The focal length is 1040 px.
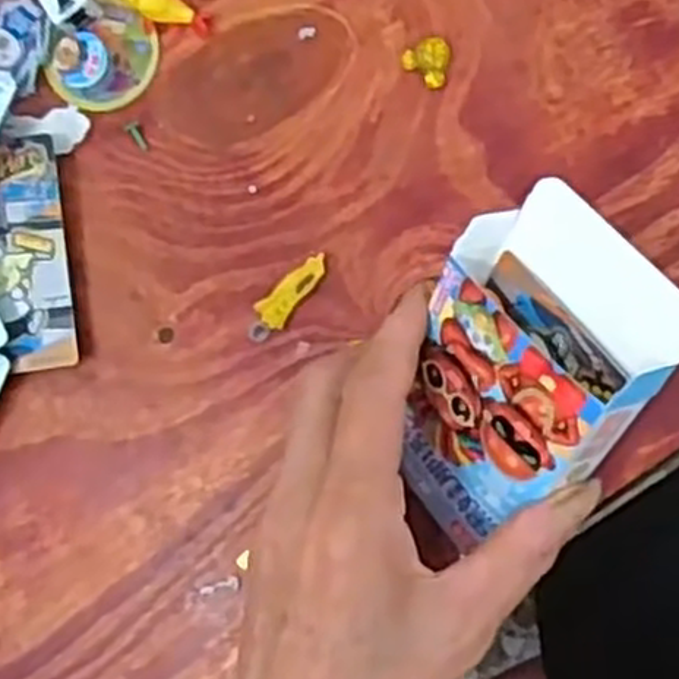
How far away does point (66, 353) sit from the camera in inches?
15.71

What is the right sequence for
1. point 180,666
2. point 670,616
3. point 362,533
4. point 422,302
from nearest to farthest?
point 362,533, point 422,302, point 180,666, point 670,616

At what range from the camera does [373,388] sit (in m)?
0.297

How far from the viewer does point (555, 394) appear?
0.286m

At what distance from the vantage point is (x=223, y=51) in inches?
15.97

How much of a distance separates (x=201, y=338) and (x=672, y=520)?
26.7 centimetres

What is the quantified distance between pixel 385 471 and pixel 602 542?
0.277m

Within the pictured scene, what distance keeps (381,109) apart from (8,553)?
22.0cm

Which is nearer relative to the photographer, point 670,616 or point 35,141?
point 35,141

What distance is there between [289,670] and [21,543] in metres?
0.163

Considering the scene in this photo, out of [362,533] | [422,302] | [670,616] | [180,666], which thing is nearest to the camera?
[362,533]

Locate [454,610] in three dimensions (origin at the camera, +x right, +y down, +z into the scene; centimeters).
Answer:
(3.2, 7.5, 28.4)

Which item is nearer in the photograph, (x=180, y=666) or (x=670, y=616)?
(x=180, y=666)

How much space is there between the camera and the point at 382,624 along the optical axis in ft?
0.920

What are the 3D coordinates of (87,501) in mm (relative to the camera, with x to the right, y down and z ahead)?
(-95, 62, 403)

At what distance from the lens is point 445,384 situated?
12.71 inches

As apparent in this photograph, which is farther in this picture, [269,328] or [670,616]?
[670,616]

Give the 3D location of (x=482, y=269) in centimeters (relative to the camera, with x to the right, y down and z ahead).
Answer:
(4.4, -2.1, 31.6)

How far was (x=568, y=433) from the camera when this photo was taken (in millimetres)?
288

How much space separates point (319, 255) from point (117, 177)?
0.085 metres

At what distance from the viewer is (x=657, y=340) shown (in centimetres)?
28.1

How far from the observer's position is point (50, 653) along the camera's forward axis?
401 mm

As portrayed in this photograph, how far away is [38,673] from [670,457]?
25.0cm
